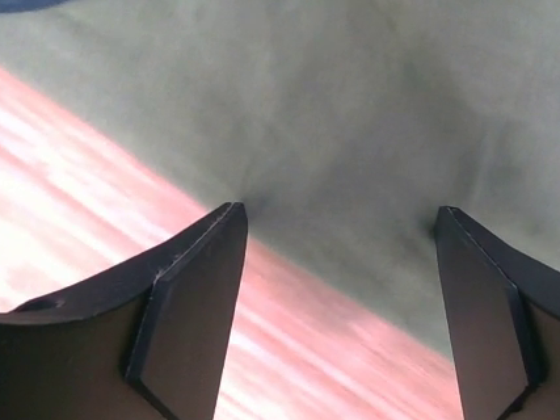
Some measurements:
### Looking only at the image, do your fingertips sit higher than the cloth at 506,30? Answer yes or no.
No.

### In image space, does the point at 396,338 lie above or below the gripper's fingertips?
In the 2D image, the point at 396,338 is below the gripper's fingertips.

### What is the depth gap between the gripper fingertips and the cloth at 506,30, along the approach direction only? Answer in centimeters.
For the fingertips to be even with the cloth at 506,30, the arm must advance 3.8 cm.

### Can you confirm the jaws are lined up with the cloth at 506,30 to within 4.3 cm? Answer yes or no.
no

